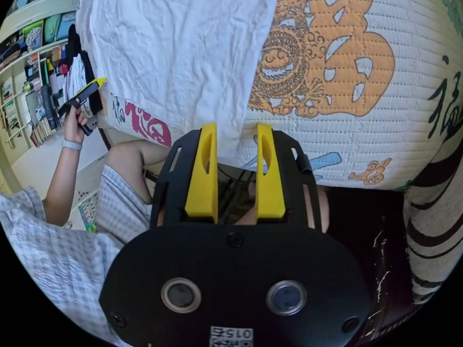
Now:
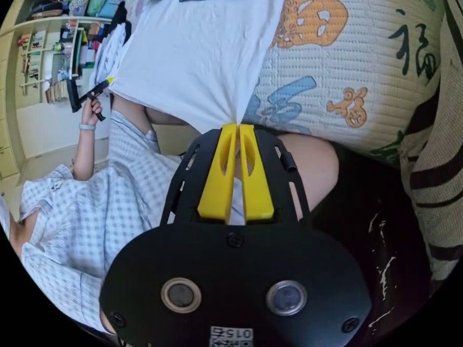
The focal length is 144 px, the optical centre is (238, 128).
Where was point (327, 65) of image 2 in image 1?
[357, 140]
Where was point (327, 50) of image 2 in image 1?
[361, 121]
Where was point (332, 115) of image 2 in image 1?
[351, 181]
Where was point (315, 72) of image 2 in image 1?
[342, 147]
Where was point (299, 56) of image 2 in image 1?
[326, 129]
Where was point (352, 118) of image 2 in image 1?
[370, 180]
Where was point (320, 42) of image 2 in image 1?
[355, 110]
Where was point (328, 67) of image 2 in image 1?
[358, 142]
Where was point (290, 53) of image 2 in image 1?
[314, 125]
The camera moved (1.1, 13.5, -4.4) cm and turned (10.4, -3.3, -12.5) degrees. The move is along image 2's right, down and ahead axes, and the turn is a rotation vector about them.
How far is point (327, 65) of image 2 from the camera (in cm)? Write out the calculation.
Same point in image 1: (357, 140)
Lens distortion: too large to triangulate
Depth by eye ≈ 14.8 cm
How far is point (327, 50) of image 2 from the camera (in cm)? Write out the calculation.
Same point in image 1: (361, 121)
Lens distortion: too large to triangulate
Depth by eye ≈ 14.4 cm
